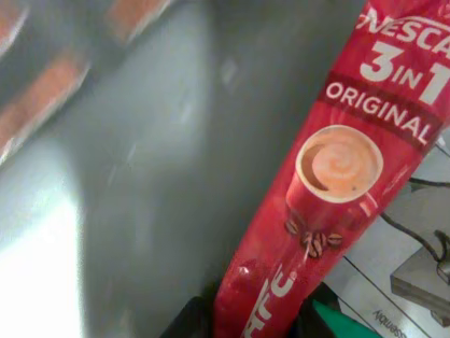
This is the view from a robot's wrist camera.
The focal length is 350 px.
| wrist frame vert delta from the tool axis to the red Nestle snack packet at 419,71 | 6.4 centimeters up |
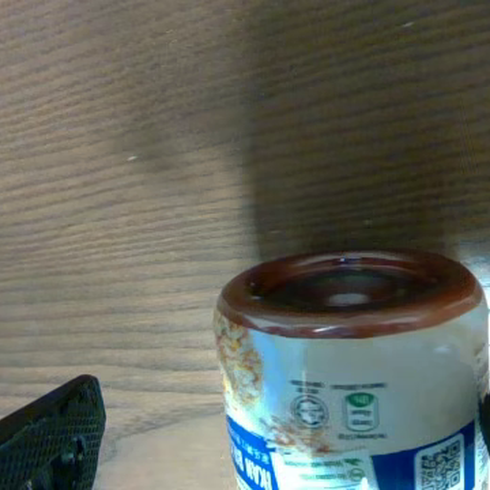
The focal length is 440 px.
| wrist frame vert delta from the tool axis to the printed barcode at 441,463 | 0.3 centimeters down |
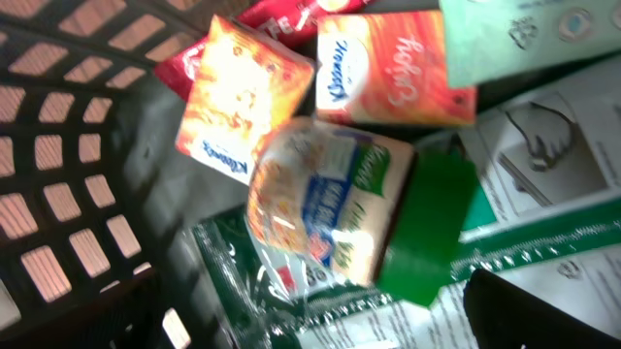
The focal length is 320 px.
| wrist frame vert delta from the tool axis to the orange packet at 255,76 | 4.8 centimeters up |
